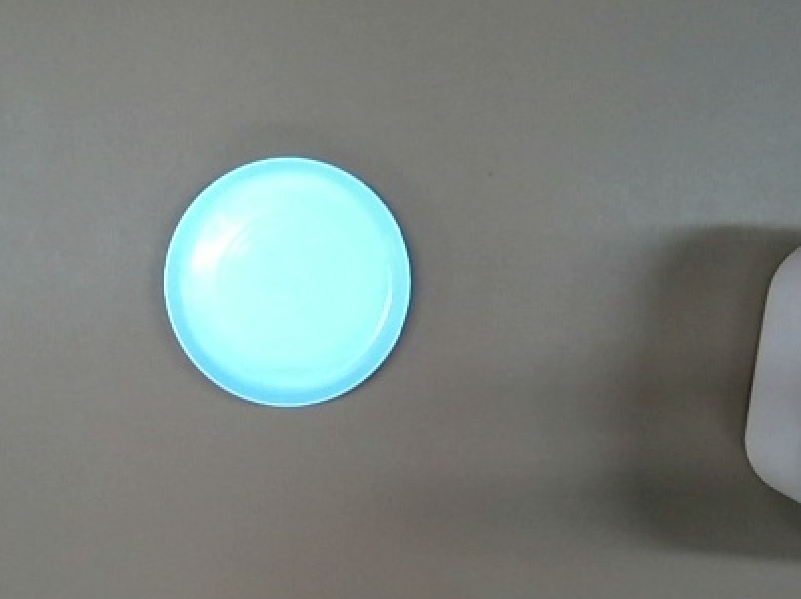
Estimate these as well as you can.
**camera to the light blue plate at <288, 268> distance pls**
About 23.2 in.

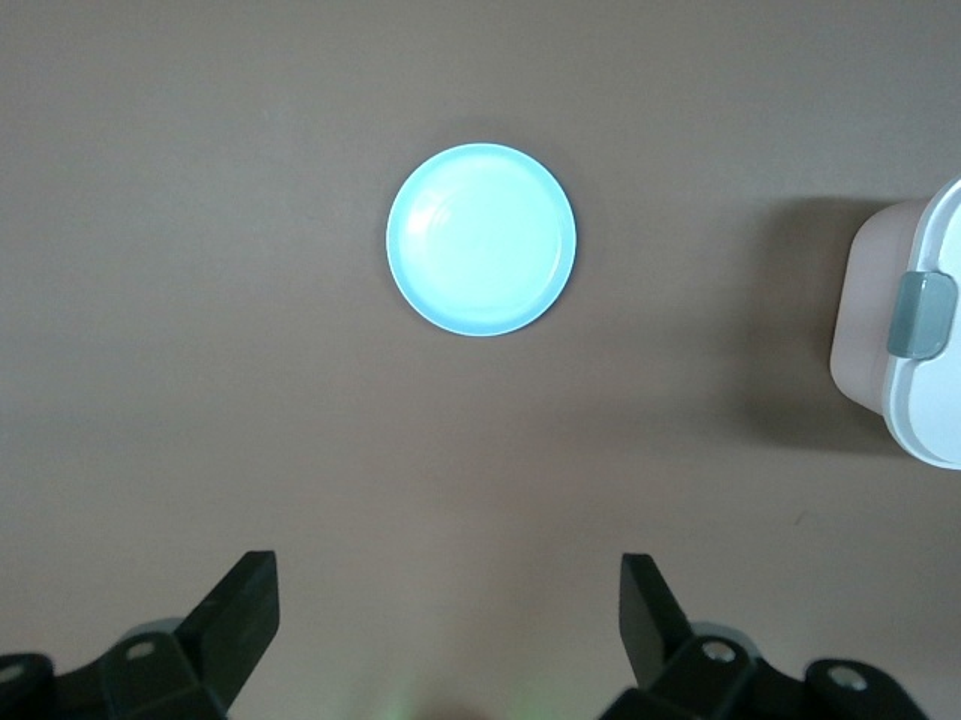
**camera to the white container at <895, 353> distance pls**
About 17.5 in.

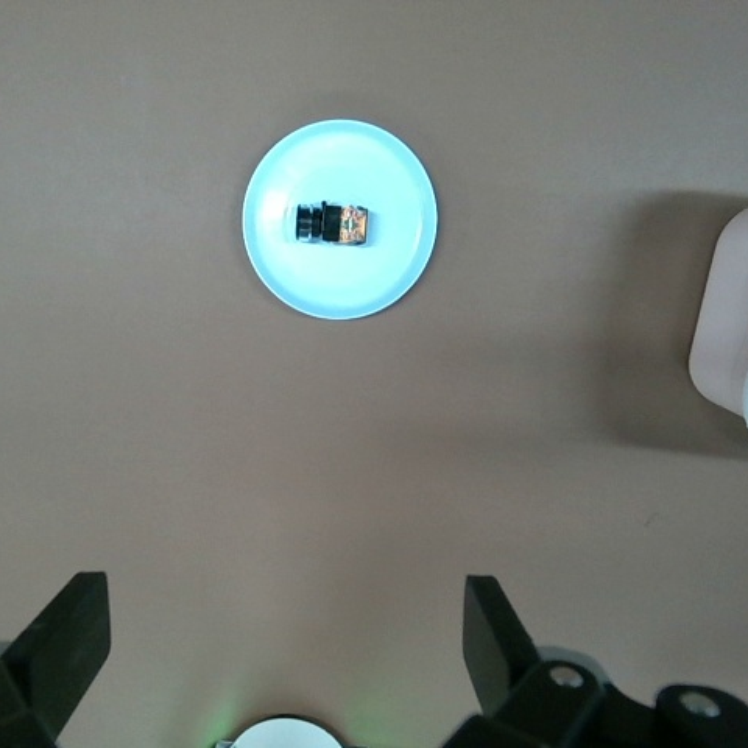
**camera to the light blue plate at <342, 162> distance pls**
About 22.6 in.

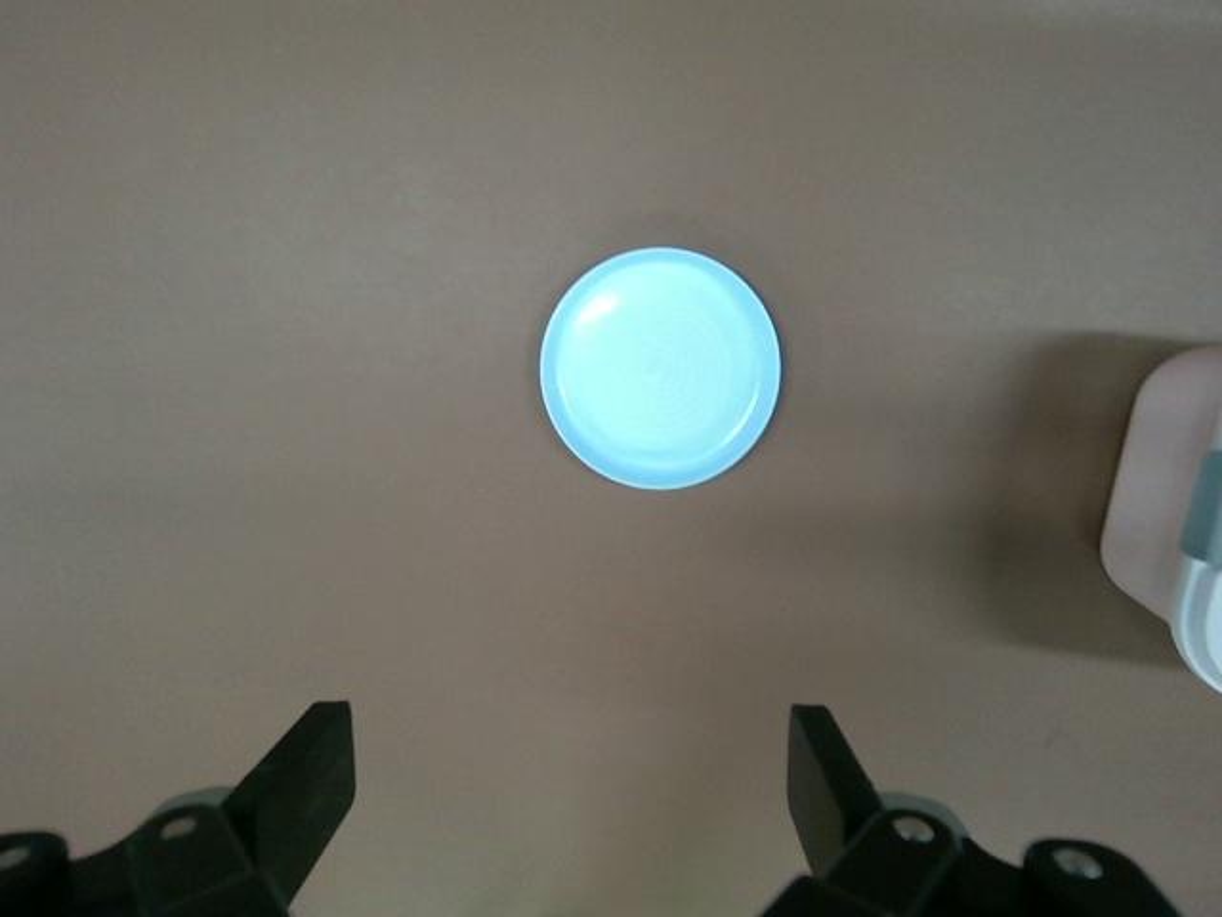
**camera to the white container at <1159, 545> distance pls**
About 19.5 in.

